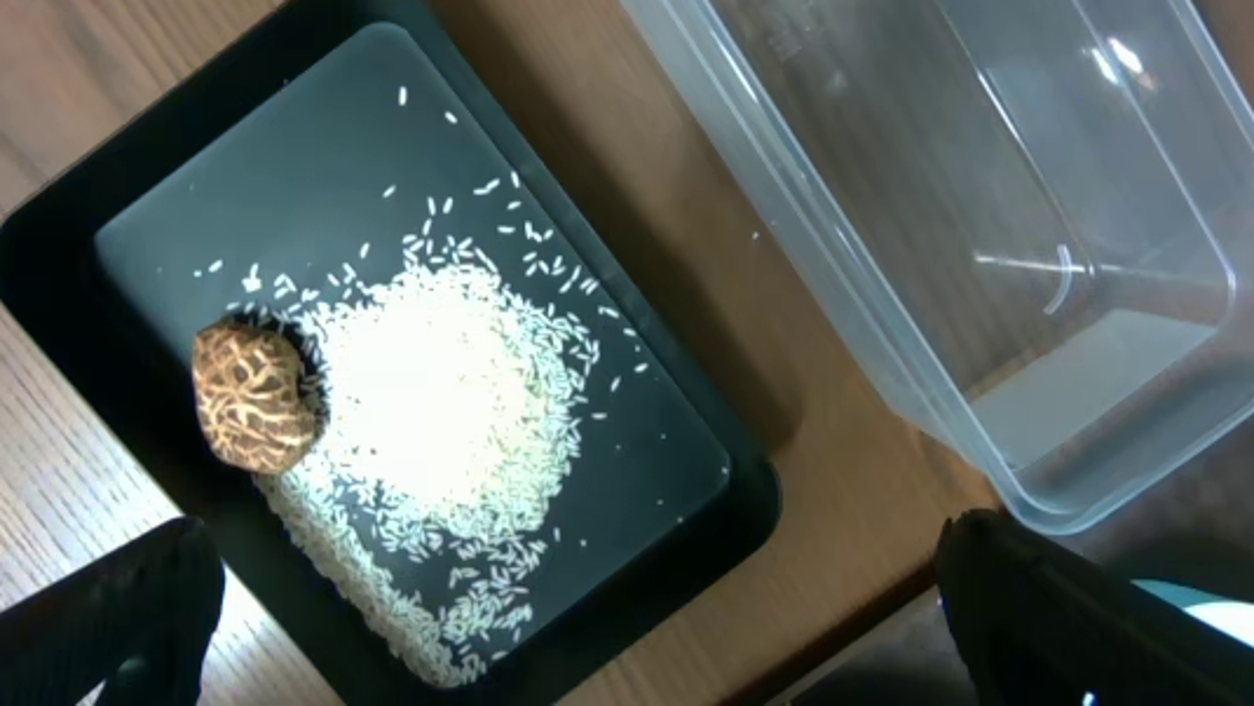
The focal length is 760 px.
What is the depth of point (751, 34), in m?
0.322
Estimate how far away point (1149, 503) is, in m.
0.349
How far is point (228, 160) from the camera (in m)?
0.312
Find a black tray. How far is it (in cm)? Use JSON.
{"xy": [162, 205], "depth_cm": 31.2}
